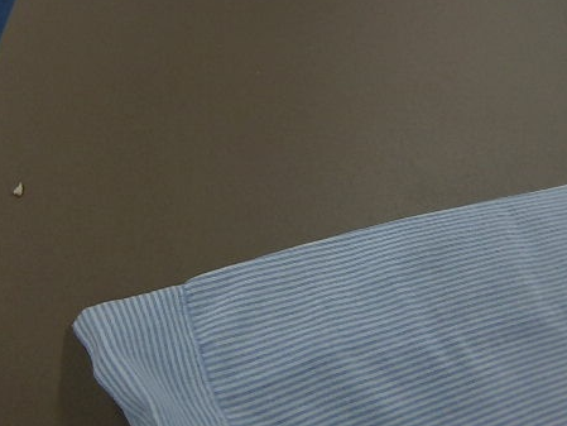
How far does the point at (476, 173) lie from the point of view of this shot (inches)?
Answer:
It's roughly 12.2 inches from the lens.
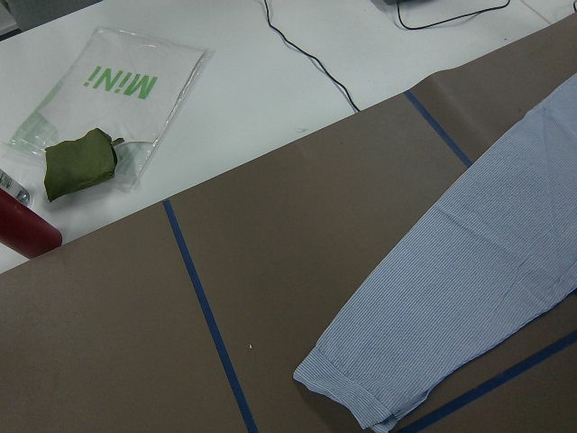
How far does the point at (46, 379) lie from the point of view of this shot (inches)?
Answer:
It's roughly 19.7 inches from the lens.
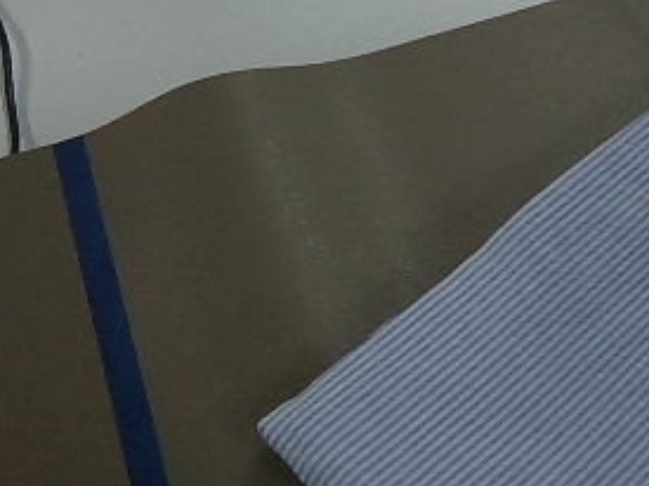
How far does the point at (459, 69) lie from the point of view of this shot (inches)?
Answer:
It's roughly 14.8 inches from the lens.
